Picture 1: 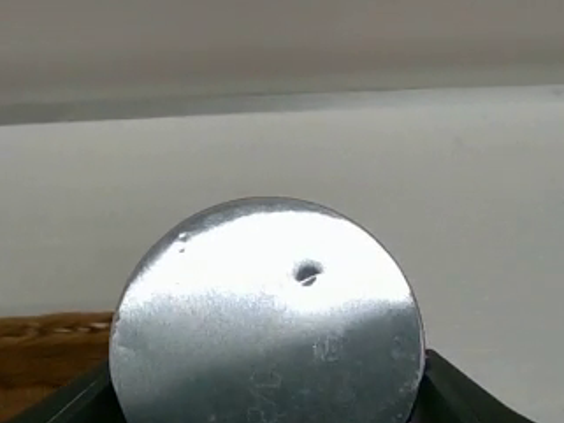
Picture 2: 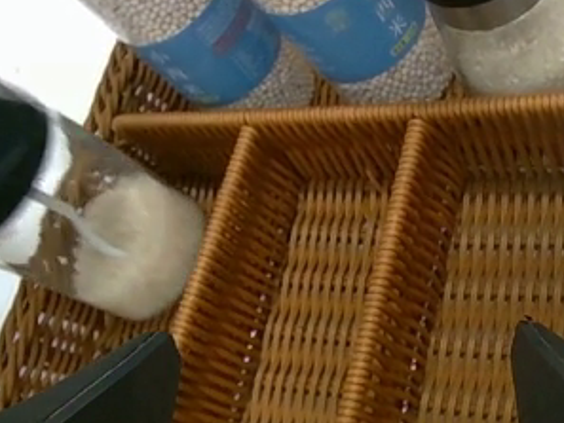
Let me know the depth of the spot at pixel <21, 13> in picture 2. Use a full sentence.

The estimated depth of the spot at pixel <21, 13> in picture 2 from the camera is 62.1 centimeters.

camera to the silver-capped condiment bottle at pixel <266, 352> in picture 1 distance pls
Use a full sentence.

Measured from the camera, the silver-capped condiment bottle at pixel <266, 352> in picture 1 is 12.4 centimeters away.

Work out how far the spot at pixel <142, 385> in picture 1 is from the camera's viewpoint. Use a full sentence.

The spot at pixel <142, 385> in picture 1 is at a depth of 12.2 centimeters.

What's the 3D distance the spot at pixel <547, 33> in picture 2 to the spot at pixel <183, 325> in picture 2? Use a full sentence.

A straight line from the spot at pixel <547, 33> in picture 2 to the spot at pixel <183, 325> in picture 2 would be 18.0 centimeters long.

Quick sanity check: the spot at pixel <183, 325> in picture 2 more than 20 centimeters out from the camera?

Yep

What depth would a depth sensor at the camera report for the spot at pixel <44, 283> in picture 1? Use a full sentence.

From where the picture was taken, the spot at pixel <44, 283> in picture 1 is about 45.5 centimeters away.

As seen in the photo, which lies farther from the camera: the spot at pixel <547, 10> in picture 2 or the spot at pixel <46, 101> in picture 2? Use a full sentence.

Depth comparison of the spot at pixel <547, 10> in picture 2 and the spot at pixel <46, 101> in picture 2: the farther is the spot at pixel <46, 101> in picture 2.

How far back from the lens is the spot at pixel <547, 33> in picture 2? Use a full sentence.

The camera is separated from the spot at pixel <547, 33> in picture 2 by 26.3 centimeters.

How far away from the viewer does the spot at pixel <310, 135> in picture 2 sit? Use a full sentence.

The picture puts the spot at pixel <310, 135> in picture 2 at a depth of 33.0 centimeters.

